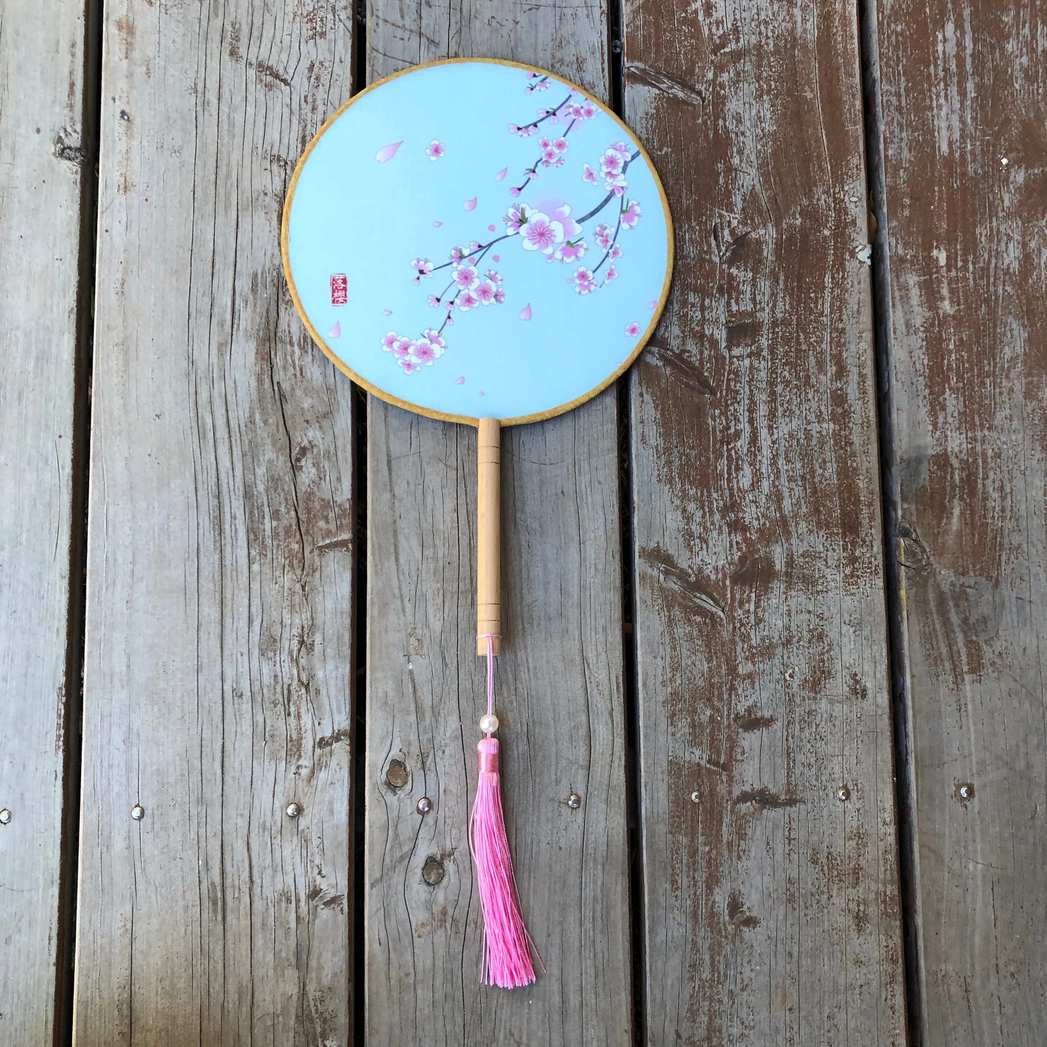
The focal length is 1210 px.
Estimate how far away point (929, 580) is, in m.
0.750
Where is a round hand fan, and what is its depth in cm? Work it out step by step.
Pixel: (483, 297)
Endpoints: (470, 59), (508, 982)
Apparent size = sqrt((508 - 470)**2 + (982 - 59)**2) = 924 px
True size ~ 56.1 cm
Depth = focal length * true size / apparent size = 1210 * 56.1 / 924 = 73.5 cm
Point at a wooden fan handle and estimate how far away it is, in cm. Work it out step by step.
Pixel: (489, 535)
Endpoints: (485, 652), (489, 418)
Apparent size = sqrt((489 - 485)**2 + (652 - 418)**2) = 234 px
True size ~ 14.0 cm
Depth = focal length * true size / apparent size = 1210 * 14.0 / 234 = 72.4 cm
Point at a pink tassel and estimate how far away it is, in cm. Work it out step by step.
Pixel: (497, 866)
Endpoints: (488, 637), (507, 985)
Apparent size = sqrt((507 - 488)**2 + (985 - 637)**2) = 349 px
True size ~ 20.4 cm
Depth = focal length * true size / apparent size = 1210 * 20.4 / 349 = 70.7 cm
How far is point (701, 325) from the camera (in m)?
0.757
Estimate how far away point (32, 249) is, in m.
0.749
